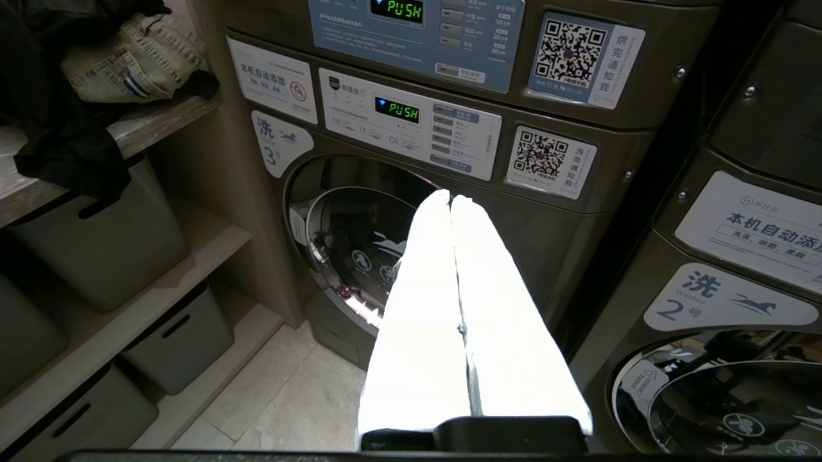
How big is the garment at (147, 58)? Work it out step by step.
Actual size ≈ 19.7 cm
Edge pixels: (78, 94), (194, 34)
Size in the image = √((194 − 78)² + (94 − 34)²) = 131 px
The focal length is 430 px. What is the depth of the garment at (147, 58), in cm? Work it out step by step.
Distance from the camera = focal length × actual size ÷ size in the image = 430 × 19.7 ÷ 131 = 64.7 cm
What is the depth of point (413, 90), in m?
0.565
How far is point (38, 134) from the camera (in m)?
0.620
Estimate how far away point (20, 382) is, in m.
0.833
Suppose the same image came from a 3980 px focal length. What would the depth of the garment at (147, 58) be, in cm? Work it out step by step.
Distance from the camera = focal length × actual size ÷ size in the image = 3980 × 19.7 ÷ 131 = 598.5 cm
